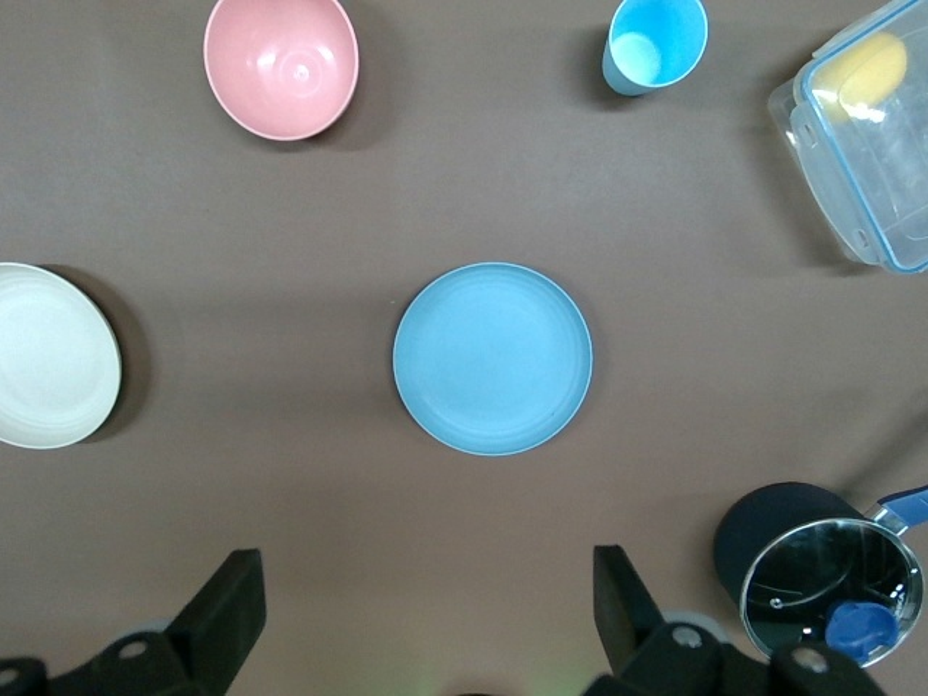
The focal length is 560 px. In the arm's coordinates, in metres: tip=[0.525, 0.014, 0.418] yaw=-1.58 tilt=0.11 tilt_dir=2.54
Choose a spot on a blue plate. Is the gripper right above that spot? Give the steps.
Blue plate: pixel (495, 347)
Going straight down, the gripper lands at: (478, 323)
Offset right in the picture ≈ 0.016 m
Offset up in the picture ≈ -0.025 m
Picture right, in the arm's axes = (cos(yaw), sin(yaw)) = (cos(-1.58), sin(-1.58)) = (-0.009, -1.000)
Picture up, in the arm's axes = (-sin(yaw), cos(yaw)) = (1.000, -0.009)
Move = offset right × picture right + offset up × picture up = 0.016 × (-0.009, -1.000) + (-0.025) × (1.000, -0.009) = (-0.025, -0.016) m
Target = tip + move = (0.525, 0.014) + (-0.025, -0.016) = (0.500, -0.002) m
Length of the move = √((-0.025)² + (-0.016)²) = 0.030 m
Lined up (within 0.02 m)? 0.030 ≥ 0.02, so no
